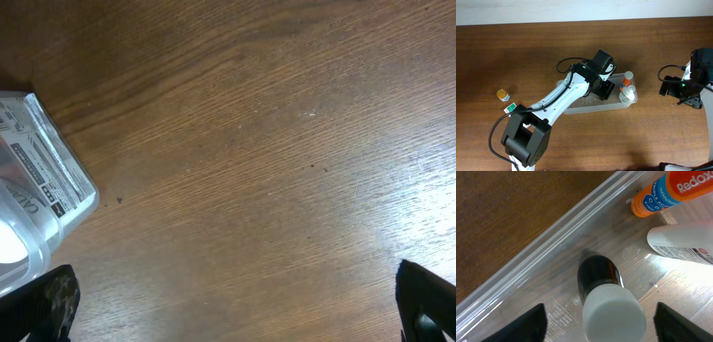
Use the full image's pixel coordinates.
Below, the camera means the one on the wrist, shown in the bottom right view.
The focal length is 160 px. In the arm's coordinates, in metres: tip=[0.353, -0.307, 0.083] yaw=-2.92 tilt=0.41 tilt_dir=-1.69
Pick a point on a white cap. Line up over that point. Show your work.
White cap: pixel (609, 306)
Going straight down, the gripper lands at: (600, 311)
Offset right in the picture: about 0.000 m
Offset up in the picture: about 0.011 m
Picture right, in the arm's axes = (cos(yaw), sin(yaw)) = (cos(-2.92), sin(-2.92)) = (-0.976, -0.220)
Picture up, in the arm's axes = (-sin(yaw), cos(yaw)) = (0.220, -0.976)
Move = offset right * picture right + offset up * picture up = 0.000 * (-0.976, -0.220) + 0.011 * (0.220, -0.976) = (0.002, -0.011) m
New position = tip + move = (0.353, -0.307) + (0.002, -0.011) = (0.355, -0.318) m
Length of the move = sqrt(0.002^2 + (-0.011)^2) = 0.011 m
Lined up to begin with (within 0.02 m)? 0.011 < 0.02, so yes
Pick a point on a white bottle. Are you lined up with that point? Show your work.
White bottle: pixel (706, 242)
Going straight down, the gripper lands at: (600, 311)
Offset right in the picture: about 0.073 m
Offset up in the picture: about 0.044 m
Picture right, in the arm's axes = (cos(yaw), sin(yaw)) = (cos(-2.92), sin(-2.92)) = (-0.976, -0.220)
Picture up, in the arm's axes = (-sin(yaw), cos(yaw)) = (0.220, -0.976)
Move = offset right * picture right + offset up * picture up = 0.073 * (-0.976, -0.220) + 0.044 * (0.220, -0.976) = (-0.062, -0.059) m
New position = tip + move = (0.353, -0.307) + (-0.062, -0.059) = (0.291, -0.366) m
Length of the move = sqrt((-0.062)^2 + (-0.059)^2) = 0.086 m
Lined up (within 0.02 m)? 0.086 >= 0.02, so no
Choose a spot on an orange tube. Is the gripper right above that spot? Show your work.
Orange tube: pixel (673, 190)
Going straight down, the gripper lands at: (600, 311)
Offset right in the picture: about 0.054 m
Offset up in the picture: about 0.081 m
Picture right, in the arm's axes = (cos(yaw), sin(yaw)) = (cos(-2.92), sin(-2.92)) = (-0.976, -0.220)
Picture up, in the arm's axes = (-sin(yaw), cos(yaw)) = (0.220, -0.976)
Move = offset right * picture right + offset up * picture up = 0.054 * (-0.976, -0.220) + 0.081 * (0.220, -0.976) = (-0.035, -0.091) m
New position = tip + move = (0.353, -0.307) + (-0.035, -0.091) = (0.318, -0.398) m
Length of the move = sqrt((-0.035)^2 + (-0.091)^2) = 0.097 m
Lined up (within 0.02 m)? 0.097 >= 0.02, so no
